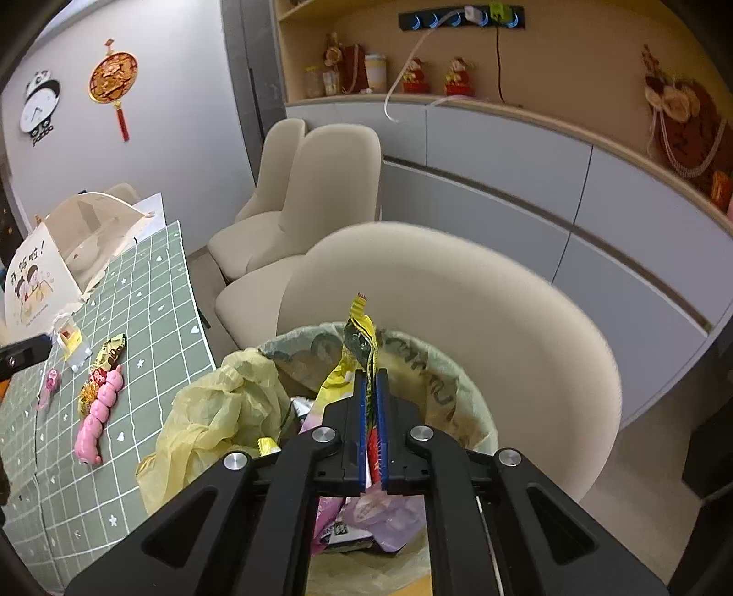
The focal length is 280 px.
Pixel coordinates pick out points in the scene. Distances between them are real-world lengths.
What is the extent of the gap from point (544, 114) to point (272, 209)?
121.9 cm

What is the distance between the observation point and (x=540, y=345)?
0.17 metres

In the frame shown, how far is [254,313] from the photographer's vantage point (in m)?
0.84

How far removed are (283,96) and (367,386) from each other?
4.670 ft

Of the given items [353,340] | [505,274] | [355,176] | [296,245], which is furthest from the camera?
[296,245]

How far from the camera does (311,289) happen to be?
0.928 feet

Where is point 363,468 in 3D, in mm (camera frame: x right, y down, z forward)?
(-1, 44, 69)

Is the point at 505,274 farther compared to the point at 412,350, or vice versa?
the point at 412,350

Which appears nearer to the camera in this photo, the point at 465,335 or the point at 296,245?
the point at 465,335

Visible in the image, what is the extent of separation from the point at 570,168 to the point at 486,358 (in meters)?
0.48

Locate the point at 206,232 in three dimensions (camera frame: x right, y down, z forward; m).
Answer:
(-1.277, -0.601, 1.939)

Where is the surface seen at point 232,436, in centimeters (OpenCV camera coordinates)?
(-10.1, 9.6, 17.9)

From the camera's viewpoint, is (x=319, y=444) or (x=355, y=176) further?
(x=355, y=176)

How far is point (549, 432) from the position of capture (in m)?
0.17

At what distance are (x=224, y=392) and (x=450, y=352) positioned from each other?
7.21 inches

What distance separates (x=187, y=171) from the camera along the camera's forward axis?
156.2cm

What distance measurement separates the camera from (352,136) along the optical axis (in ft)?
2.18

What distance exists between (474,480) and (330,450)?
0.04 m

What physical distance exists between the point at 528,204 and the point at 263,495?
668 mm

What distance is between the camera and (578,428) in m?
0.15

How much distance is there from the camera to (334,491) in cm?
6.5

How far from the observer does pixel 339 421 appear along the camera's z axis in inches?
3.48

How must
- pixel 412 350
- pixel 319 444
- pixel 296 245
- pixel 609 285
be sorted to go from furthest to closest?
pixel 296 245 → pixel 609 285 → pixel 412 350 → pixel 319 444
